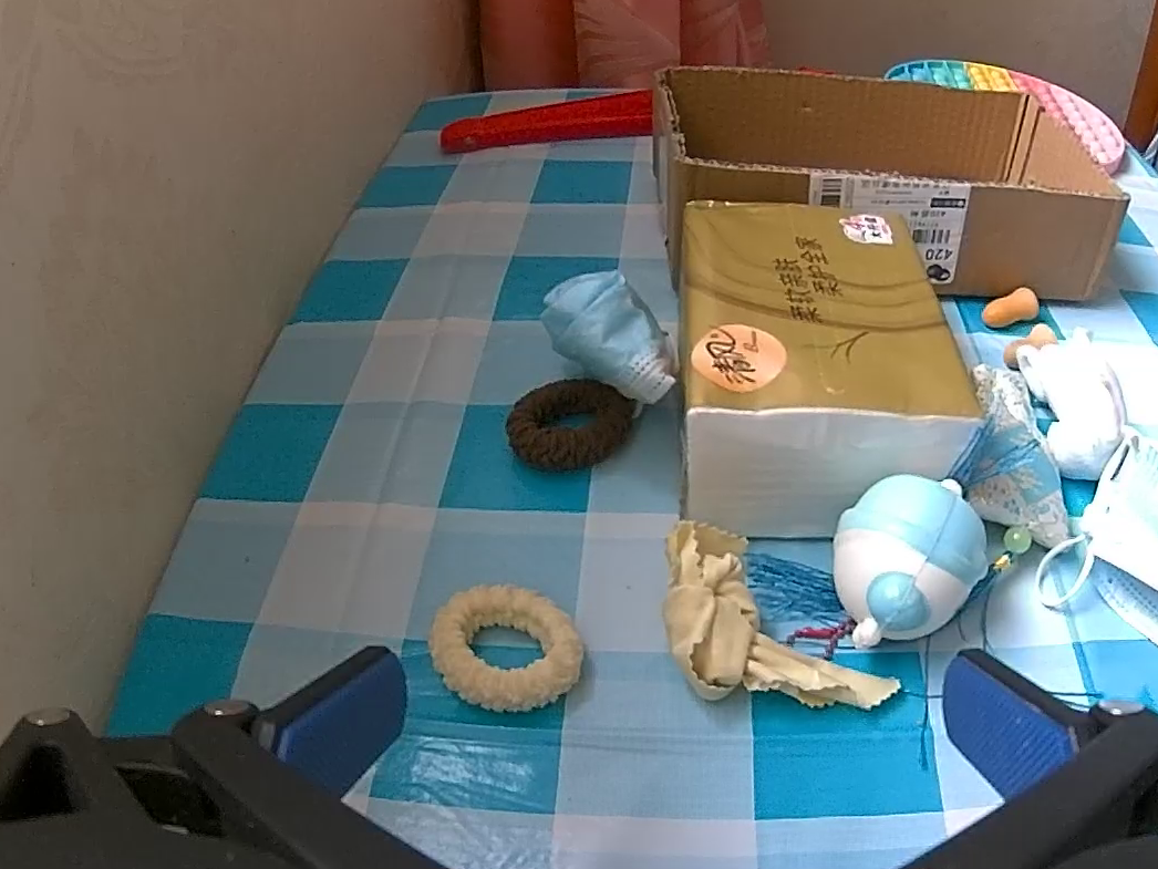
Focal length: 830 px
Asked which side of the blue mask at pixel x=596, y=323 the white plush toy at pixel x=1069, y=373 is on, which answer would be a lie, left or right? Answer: left
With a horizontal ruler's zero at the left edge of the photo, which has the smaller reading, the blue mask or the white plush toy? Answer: the blue mask
